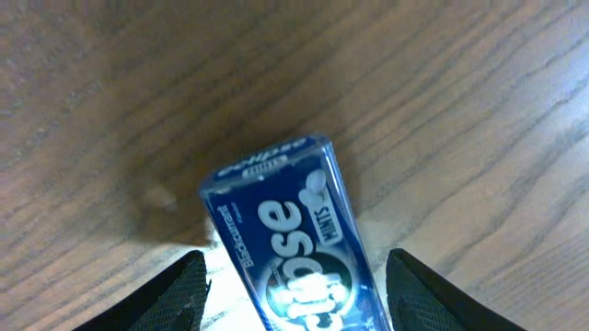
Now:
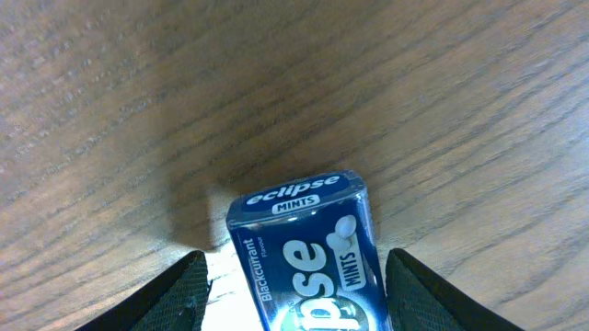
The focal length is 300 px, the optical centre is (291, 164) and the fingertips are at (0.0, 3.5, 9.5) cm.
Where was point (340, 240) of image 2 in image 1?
[313, 196]
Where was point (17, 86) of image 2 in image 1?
out of view
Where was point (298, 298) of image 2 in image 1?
[279, 259]
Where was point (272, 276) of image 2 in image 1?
[251, 241]
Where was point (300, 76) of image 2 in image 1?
[251, 45]
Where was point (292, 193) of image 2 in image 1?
[261, 159]
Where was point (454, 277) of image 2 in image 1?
[422, 228]
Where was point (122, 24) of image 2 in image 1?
[60, 4]
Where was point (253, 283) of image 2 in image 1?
[233, 250]
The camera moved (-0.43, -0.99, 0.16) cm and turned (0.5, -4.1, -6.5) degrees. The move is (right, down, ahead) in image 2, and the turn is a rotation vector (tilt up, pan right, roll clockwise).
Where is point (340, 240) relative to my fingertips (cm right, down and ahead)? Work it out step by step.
Same point in image 1: (313, 196)
Lens distortion: small
With the camera's turn undone = (313, 196) rotated by (-0.5, 4.1, 6.5) degrees = (331, 202)
Shift in y = 202 - 240 = -38 px
Pixels from centre = 202 - 164 = 38 px
Depth = (focal length × move down - pixels from centre × move ahead) / shift = (300 × (-0.99) - 38 × 0.16) / (-38) = (-297 - 6.08) / (-38) = -303.08 / (-38) = 8.0 cm
Right of the camera = (x - centre x) × depth / focal length = (340 - 291) × 8.0 / 300 = 1.3 cm
Down from the camera = (y - centre y) × depth / focal length = (240 - 164) × 8.0 / 300 = 2.0 cm
Offset = (right, down, depth) - fingertips = (1.3, 2.0, 8.0) - (0.0, 3.5, 9.5) = (1.3, -1.5, -1.5) cm
Between the fingers? no
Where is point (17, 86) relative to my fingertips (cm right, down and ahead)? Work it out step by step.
Same point in image 1: out of view, so can't triangulate
Depth ≈ 9.0 cm
Right of the camera = (x - centre x) × depth / focal length = (17 - 291) × 9.0 / 300 = -8.2 cm
Down from the camera = (y - centre y) × depth / focal length = (86 - 164) × 9.0 / 300 = -2.3 cm
Offset = (right, down, depth) - fingertips = (-8.2, -2.3, 9.0) - (0.0, 3.5, 9.5) = (-8.2, -5.8, -0.5) cm
Between the fingers? no
